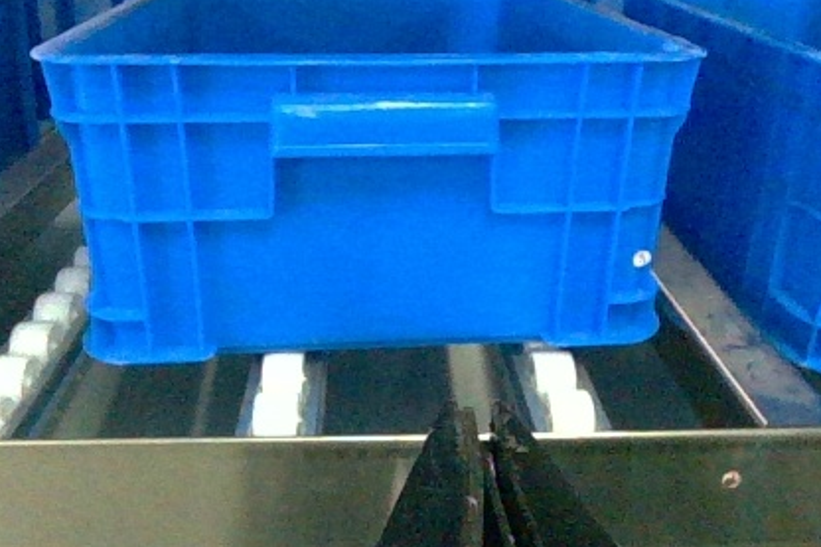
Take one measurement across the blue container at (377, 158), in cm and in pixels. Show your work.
Real size ~ 29.0 cm
Opposite edges: (76, 171), (670, 146)
Apparent size = sqrt((670 - 76)**2 + (171 - 146)**2) = 595 px
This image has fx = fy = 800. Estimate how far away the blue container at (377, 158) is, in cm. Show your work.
Distance = focal length * real size / apparent size = 800 * 29.0 / 595 = 39.0 cm
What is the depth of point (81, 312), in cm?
51.3
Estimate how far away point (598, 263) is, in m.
0.417
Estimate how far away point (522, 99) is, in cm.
37.5
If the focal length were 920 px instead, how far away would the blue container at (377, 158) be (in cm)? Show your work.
Distance = focal length * real size / apparent size = 920 * 29.0 / 595 = 44.8 cm
